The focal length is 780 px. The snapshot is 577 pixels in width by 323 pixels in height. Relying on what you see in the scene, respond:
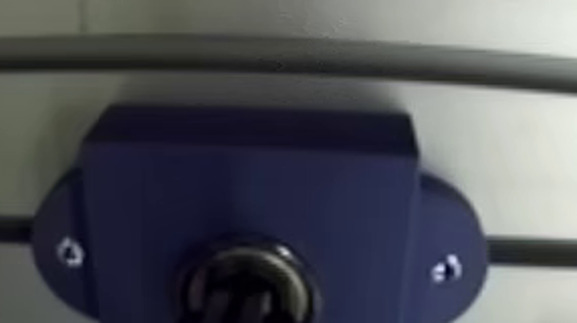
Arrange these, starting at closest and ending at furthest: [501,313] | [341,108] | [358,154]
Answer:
[358,154], [341,108], [501,313]

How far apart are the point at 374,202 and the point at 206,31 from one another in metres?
0.06

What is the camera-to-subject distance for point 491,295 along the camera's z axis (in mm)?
205

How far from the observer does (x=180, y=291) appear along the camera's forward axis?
178mm

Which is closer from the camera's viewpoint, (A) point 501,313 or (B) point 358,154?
(B) point 358,154

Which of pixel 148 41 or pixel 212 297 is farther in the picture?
pixel 148 41

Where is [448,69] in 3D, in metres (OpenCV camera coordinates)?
(0.039, -0.023, 0.187)

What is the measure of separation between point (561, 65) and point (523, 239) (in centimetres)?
5.1

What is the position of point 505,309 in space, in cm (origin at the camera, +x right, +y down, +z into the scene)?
(6.0, 4.1, 20.7)

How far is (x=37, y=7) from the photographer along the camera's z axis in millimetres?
181

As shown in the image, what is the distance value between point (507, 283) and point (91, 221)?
0.11 meters

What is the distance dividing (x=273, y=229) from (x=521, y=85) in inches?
2.77

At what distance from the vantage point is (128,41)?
19.0 centimetres

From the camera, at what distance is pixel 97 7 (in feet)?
0.59

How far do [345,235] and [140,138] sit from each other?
0.168 ft

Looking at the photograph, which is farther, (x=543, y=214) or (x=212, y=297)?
(x=543, y=214)

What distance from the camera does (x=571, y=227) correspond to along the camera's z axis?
19.5 centimetres

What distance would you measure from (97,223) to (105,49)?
0.04m

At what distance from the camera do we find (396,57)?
0.19 m

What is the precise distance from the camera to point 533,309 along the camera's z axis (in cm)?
20.6

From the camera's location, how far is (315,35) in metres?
0.18

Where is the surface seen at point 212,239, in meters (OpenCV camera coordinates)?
(-0.017, 0.018, 0.176)

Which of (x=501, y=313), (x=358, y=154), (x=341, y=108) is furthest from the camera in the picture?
(x=501, y=313)
